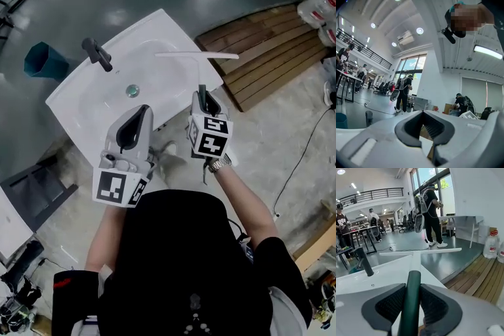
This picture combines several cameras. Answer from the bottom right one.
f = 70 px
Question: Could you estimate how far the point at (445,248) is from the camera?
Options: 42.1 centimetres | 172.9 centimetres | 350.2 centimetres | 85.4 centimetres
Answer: 172.9 centimetres

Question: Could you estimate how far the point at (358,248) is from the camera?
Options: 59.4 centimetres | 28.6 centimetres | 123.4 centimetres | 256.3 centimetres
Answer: 28.6 centimetres

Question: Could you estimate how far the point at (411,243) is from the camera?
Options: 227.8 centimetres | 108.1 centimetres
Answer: 227.8 centimetres

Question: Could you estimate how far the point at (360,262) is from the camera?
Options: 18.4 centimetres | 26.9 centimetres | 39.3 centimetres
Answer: 26.9 centimetres

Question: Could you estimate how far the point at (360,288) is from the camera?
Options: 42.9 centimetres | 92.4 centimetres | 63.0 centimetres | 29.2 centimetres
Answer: 29.2 centimetres

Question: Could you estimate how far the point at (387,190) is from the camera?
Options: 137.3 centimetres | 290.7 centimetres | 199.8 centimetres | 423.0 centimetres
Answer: 423.0 centimetres

